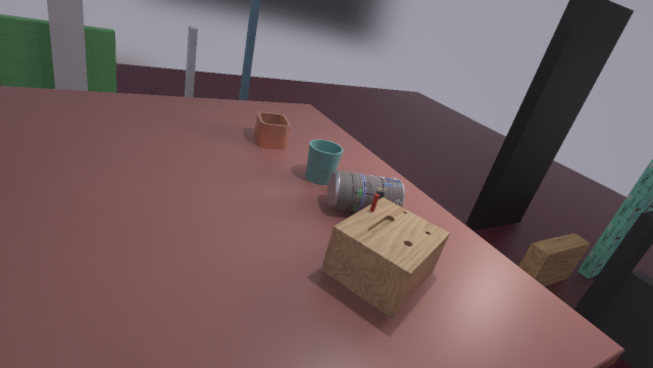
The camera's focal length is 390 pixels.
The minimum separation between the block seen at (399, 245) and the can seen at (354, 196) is 0.042 m.
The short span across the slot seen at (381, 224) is 0.013 m.
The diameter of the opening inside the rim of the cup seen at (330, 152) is 0.058 m.
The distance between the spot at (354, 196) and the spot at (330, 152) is 0.156 m.
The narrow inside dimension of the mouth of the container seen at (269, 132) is 0.054 m.
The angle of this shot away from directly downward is 63 deg.
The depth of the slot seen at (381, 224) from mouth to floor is 0.006 m.
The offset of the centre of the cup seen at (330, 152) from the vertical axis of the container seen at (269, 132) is 0.173 m.
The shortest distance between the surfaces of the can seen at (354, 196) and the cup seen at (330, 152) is 0.038 m.
